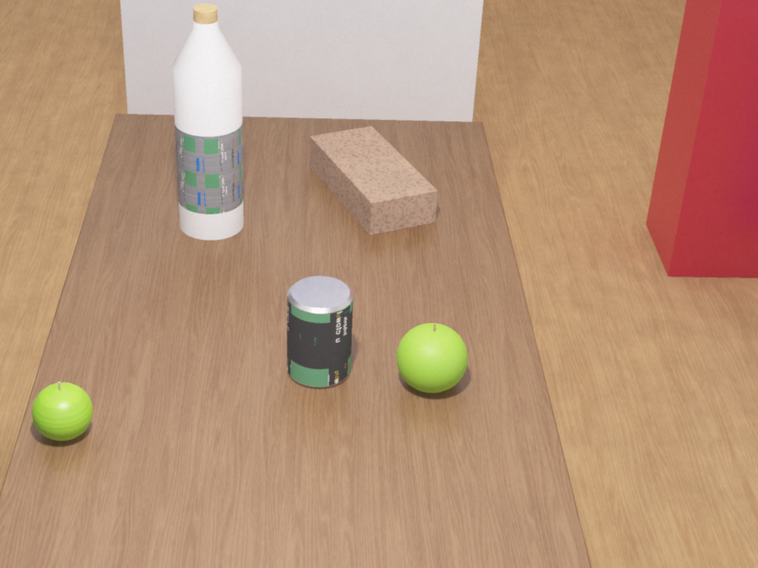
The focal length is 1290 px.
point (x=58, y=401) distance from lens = 134 cm
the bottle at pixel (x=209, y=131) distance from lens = 165 cm
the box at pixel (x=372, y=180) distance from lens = 179 cm
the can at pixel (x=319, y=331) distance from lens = 142 cm
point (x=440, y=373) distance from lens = 143 cm
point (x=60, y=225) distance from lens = 304 cm
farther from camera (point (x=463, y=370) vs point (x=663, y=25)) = point (x=663, y=25)
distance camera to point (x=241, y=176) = 172 cm
